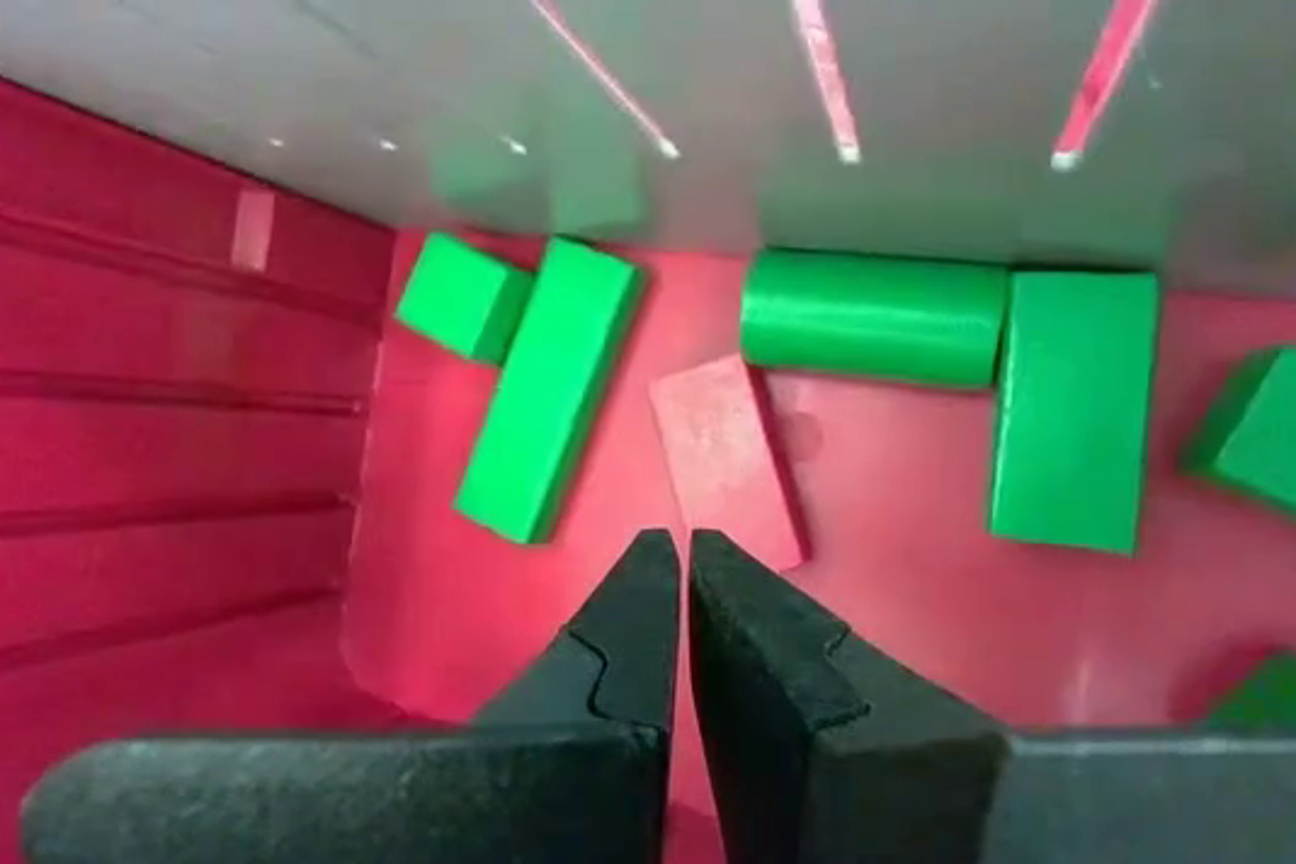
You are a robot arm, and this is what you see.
Next, the distance between the long green block at (547,384) and the wider green block at (1073,406). Report lengths in centimeters.
Answer: 14.4
checking depth order, the wider green block at (1073,406) or the red block at (726,457) nearer the camera?
Answer: wider green block
What is the longest measurement of the wider green block at (1073,406) (centimeters)?
Answer: 6.3
Along the viewing direction, how far away is the long green block at (547,384) (centimeters)?
Answer: 24.6
